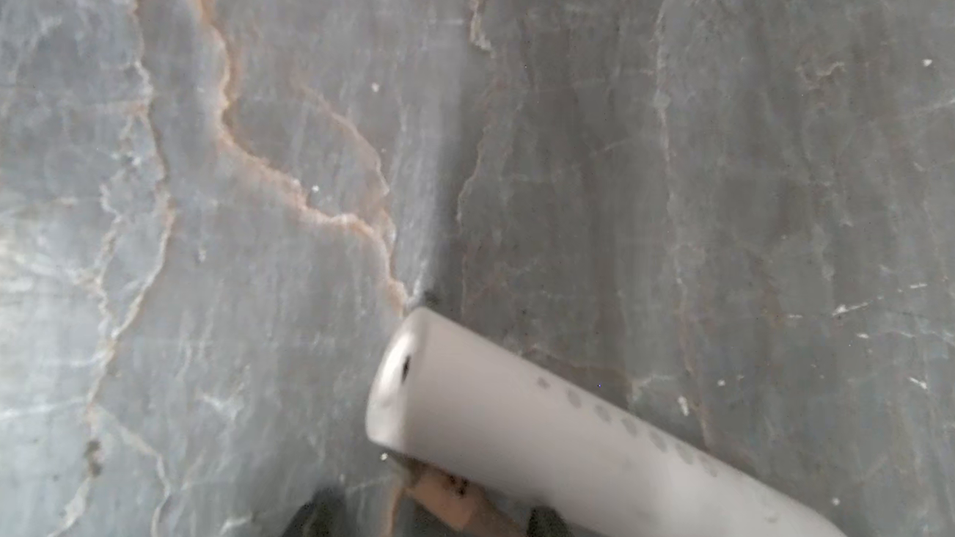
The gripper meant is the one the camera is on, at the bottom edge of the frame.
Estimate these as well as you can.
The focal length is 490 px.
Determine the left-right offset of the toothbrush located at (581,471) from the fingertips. right: 2.5 centimeters
